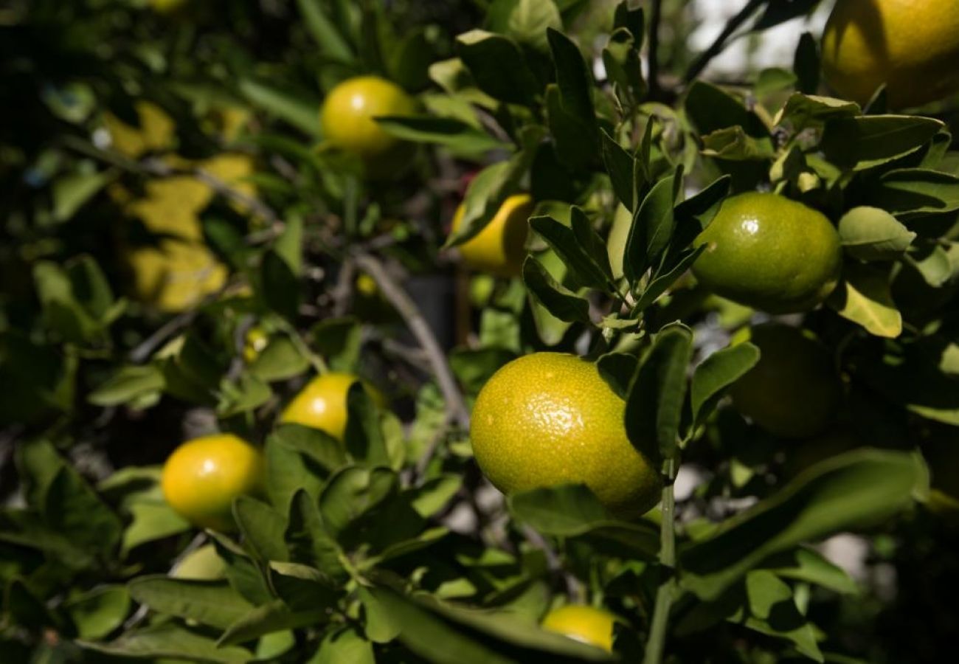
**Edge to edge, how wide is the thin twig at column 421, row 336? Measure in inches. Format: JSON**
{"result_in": 0.3}

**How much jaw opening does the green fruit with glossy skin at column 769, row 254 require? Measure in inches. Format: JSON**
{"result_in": 2.1}

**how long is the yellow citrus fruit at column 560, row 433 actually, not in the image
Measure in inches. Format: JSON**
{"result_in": 2.5}

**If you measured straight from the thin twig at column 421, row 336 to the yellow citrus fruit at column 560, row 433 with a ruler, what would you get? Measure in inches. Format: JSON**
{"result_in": 9.8}

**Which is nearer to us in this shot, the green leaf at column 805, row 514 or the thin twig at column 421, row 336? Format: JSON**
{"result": "green leaf"}

